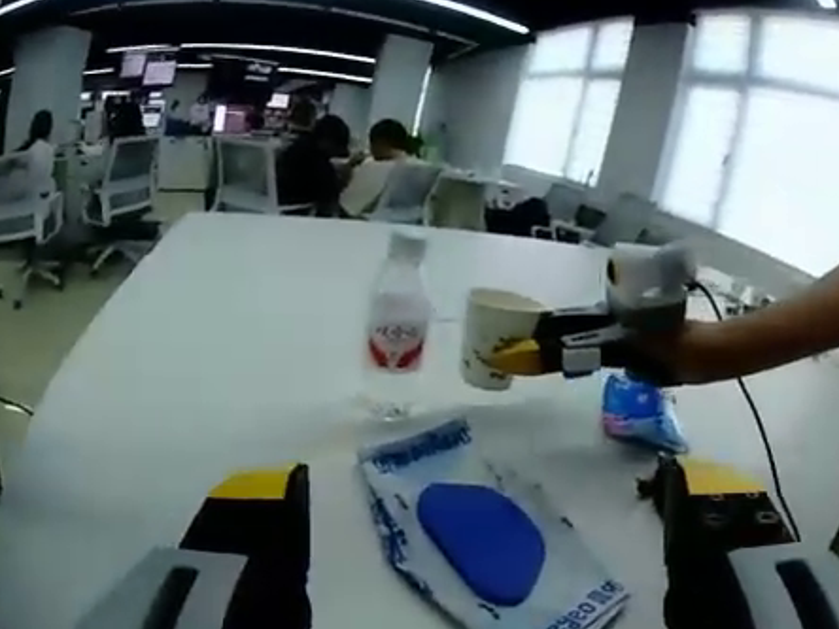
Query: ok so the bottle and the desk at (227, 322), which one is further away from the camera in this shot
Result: The desk.
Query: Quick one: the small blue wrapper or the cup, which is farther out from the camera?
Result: The small blue wrapper.
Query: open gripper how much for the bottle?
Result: 4.9 cm.
